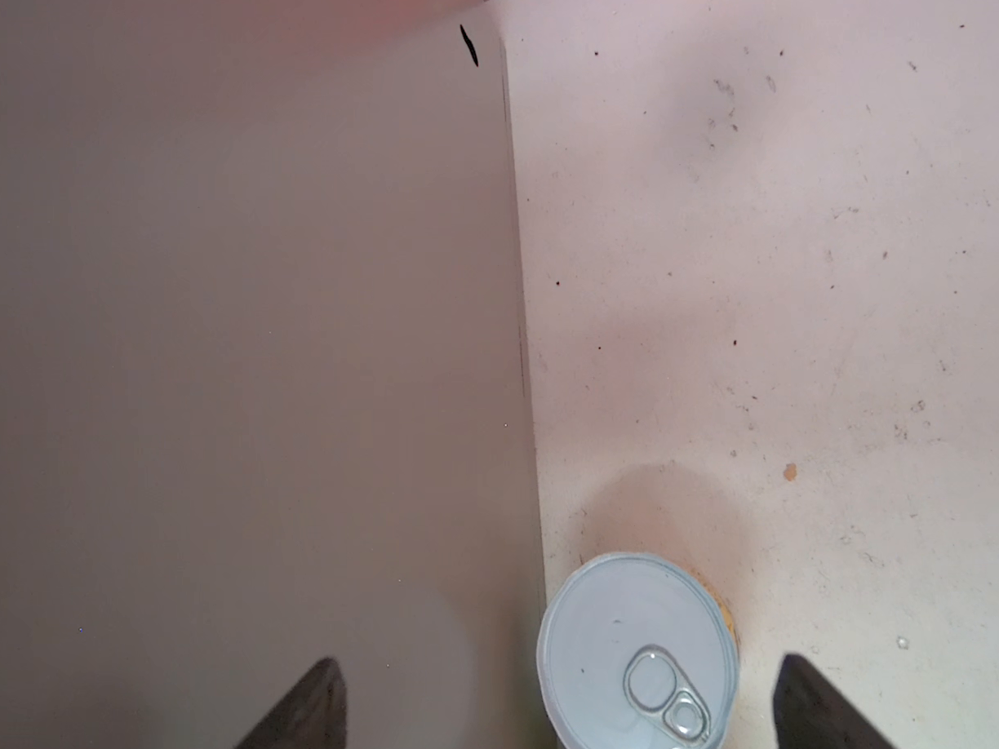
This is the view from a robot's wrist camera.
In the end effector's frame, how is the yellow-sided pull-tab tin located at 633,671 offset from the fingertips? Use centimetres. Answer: right 3.3, down 9.7, forward 7.4
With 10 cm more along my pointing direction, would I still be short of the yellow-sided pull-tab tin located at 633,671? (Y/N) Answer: N.
